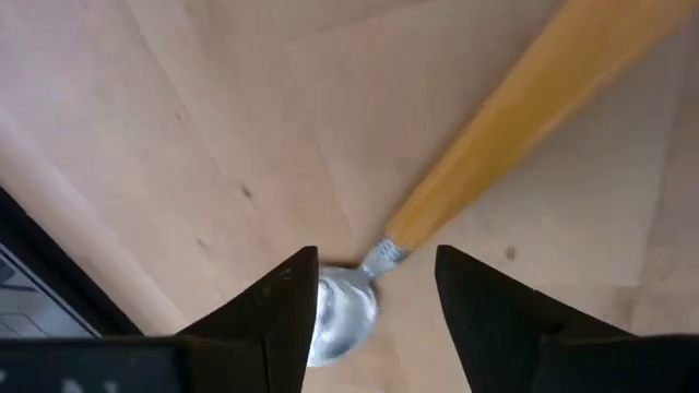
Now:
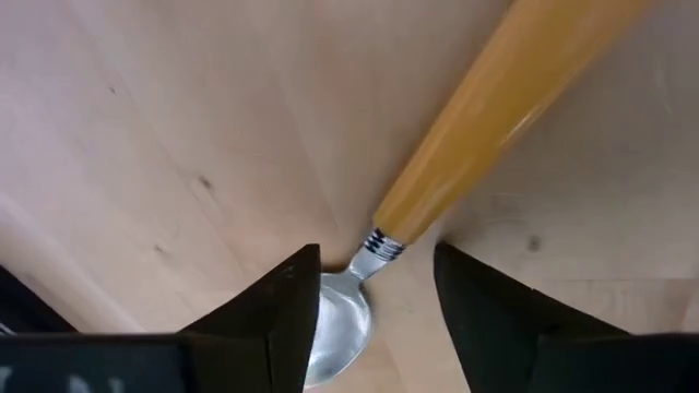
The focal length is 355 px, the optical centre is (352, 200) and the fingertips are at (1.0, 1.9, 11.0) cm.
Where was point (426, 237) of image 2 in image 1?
[429, 244]
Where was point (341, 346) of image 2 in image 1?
[350, 331]
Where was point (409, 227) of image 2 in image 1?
[414, 235]
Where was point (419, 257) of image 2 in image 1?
[421, 261]
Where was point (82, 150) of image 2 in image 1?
[147, 162]
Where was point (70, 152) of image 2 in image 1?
[137, 163]
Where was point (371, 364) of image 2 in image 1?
[375, 349]
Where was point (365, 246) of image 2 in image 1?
[375, 248]
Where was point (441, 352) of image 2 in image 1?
[440, 343]
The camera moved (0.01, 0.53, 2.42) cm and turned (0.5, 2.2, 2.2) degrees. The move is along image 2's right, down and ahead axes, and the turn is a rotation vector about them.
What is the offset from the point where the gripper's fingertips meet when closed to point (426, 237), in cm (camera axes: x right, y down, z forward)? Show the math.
Same point in image 1: (429, 244)
Lens distortion: small, but there's too little parallax to triangulate reliably
Depth ≈ 10.1 cm
Right of the camera = (x - centre x) · depth / focal length = (426 - 352) · 10.1 / 355 = 2.1 cm
Down from the camera = (y - centre y) · depth / focal length = (237 - 200) · 10.1 / 355 = 1.1 cm
From the fingertips = (right, down, depth) - fingertips = (2.1, 1.1, 10.1) - (1.0, 1.9, 11.0) = (1.1, -0.8, -0.9) cm
Between the fingers? maybe
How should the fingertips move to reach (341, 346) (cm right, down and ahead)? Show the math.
Same point in image 1: (350, 331)
Lens distortion: small
Without the rotation = (350, 331) rotated by (-0.5, -2.2, -2.2) degrees = (341, 335)
Parallax in y = 335 - 346 = -11 px
Pixels from centre = 335 - 200 = 135 px
Depth = (focal length · move down - pixels from centre · move ahead) / parallax = (355 · 0.53 - 135 · 2.42) / (-11) = (188.15 - 326.7) / (-11) = -138.55 / (-11) = 12.6 cm
Right of the camera = (x - centre x) · depth / focal length = (341 - 352) · 12.6 / 355 = -0.4 cm
Down from the camera = (y - centre y) · depth / focal length = (346 - 200) · 12.6 / 355 = 5.2 cm
From the fingertips = (right, down, depth) - fingertips = (-0.4, 5.2, 12.6) - (1.0, 1.9, 11.0) = (-1.4, 3.3, 1.6) cm
Between the fingers? no
